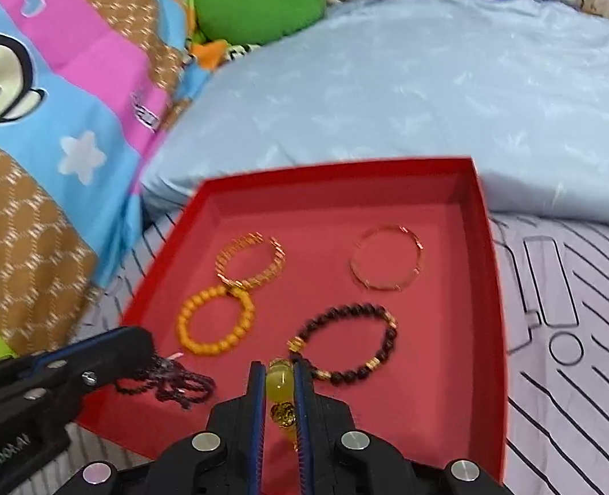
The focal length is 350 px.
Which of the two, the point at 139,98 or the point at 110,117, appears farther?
the point at 139,98

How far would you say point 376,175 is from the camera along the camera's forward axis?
0.279 metres

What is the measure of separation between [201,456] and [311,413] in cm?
3.2

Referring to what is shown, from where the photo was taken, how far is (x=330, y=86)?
436 mm

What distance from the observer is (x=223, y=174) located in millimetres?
352

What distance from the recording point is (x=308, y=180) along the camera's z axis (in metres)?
0.298

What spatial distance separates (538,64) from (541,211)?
312 millimetres

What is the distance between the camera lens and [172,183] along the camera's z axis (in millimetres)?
388

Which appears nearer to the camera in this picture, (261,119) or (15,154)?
(15,154)

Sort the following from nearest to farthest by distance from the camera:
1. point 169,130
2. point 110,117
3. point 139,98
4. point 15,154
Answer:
point 15,154 → point 110,117 → point 139,98 → point 169,130

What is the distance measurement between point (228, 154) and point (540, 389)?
35.3 centimetres

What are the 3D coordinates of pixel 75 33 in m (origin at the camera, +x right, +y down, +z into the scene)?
(-0.308, -0.314, 0.354)

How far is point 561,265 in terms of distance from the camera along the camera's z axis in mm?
210

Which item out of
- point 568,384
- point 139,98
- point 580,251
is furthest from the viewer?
point 139,98

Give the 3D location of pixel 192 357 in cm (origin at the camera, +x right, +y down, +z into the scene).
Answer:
(-8.2, 8.0, 24.3)

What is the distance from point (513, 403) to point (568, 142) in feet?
0.812

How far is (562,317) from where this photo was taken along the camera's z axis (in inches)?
7.29

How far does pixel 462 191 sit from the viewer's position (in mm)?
264

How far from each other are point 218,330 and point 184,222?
10.1 cm

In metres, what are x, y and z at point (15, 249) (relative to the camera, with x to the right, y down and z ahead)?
(-0.284, -0.007, 0.266)

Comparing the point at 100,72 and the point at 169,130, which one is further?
the point at 169,130

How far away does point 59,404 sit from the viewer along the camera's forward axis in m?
0.077

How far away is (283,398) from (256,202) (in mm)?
230
